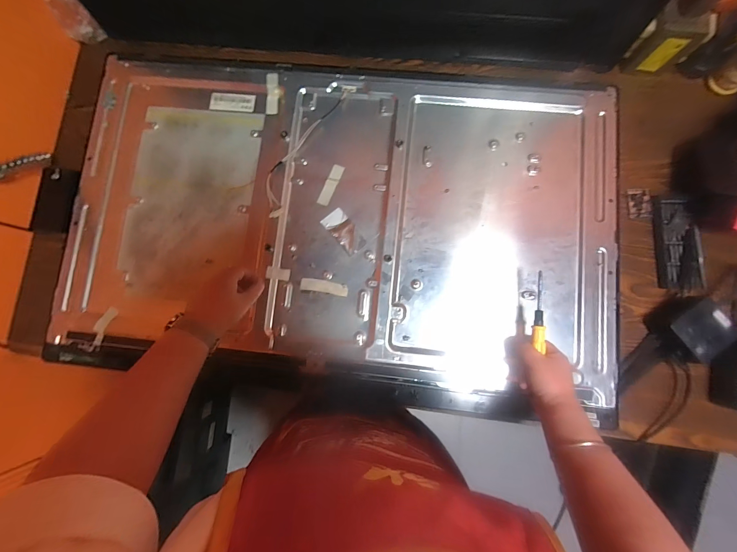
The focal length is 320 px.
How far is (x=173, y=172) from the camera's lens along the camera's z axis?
1.800 ft

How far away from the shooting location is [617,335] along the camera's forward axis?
0.489 meters

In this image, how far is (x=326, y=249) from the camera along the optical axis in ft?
1.754

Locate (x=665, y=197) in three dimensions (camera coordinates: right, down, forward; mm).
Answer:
(473, -125, 517)

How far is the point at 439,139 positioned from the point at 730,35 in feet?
1.444

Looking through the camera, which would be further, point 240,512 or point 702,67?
point 702,67

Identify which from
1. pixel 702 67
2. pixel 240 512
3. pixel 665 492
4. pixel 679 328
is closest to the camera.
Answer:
pixel 240 512

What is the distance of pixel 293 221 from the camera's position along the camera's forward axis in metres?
0.537

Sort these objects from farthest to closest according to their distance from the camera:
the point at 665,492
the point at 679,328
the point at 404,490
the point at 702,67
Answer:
the point at 665,492 → the point at 702,67 → the point at 679,328 → the point at 404,490

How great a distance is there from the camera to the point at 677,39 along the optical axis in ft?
1.558

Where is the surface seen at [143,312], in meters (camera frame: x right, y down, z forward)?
(-0.369, 0.059, 0.532)

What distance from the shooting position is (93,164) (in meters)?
0.546

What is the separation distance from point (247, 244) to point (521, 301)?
0.450 metres

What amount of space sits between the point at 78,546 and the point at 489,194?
1.875 feet

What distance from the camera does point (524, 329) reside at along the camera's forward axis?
49.5 cm

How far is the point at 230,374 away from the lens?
4.017 ft

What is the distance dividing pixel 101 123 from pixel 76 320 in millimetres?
334

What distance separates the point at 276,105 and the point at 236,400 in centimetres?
108.2

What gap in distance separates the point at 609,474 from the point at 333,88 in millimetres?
648

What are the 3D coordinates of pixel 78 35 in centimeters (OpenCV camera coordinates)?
(-48.6, -40.3, 54.3)

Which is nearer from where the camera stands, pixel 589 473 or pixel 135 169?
pixel 589 473

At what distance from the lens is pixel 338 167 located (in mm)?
547
